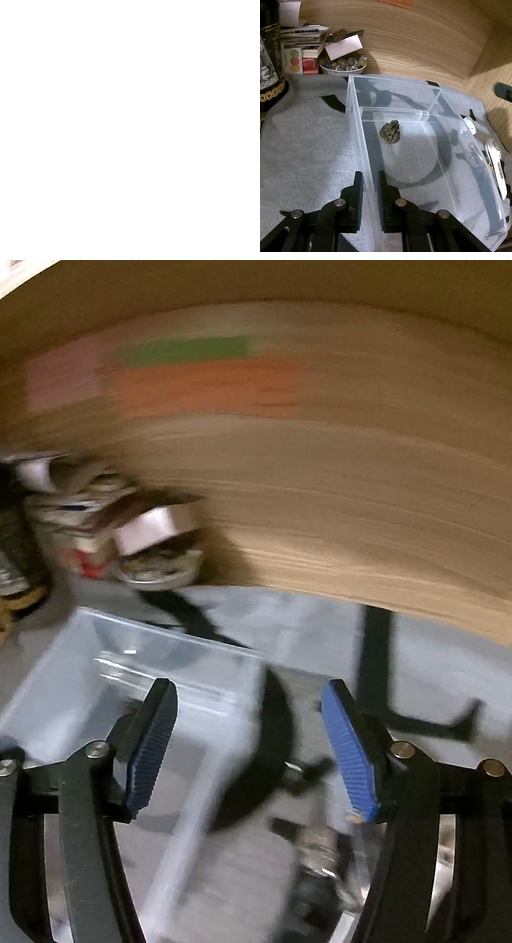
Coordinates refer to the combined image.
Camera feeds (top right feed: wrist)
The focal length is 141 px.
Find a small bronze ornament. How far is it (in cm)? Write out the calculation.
Location: (390, 134)
Edges: (389, 122), (390, 143)
Size in the image = sqrt((390 - 389)^2 + (143 - 122)^2) = 21 px
Physical size ≈ 3.1 cm
Distance from the camera = focal length * physical size / size in the image = 141 * 3.1 / 21 = 20.8 cm
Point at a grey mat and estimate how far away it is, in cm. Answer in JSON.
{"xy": [302, 152], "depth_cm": 17.5}
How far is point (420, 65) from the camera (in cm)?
36.4
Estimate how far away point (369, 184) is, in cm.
10.1
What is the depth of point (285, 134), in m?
0.18
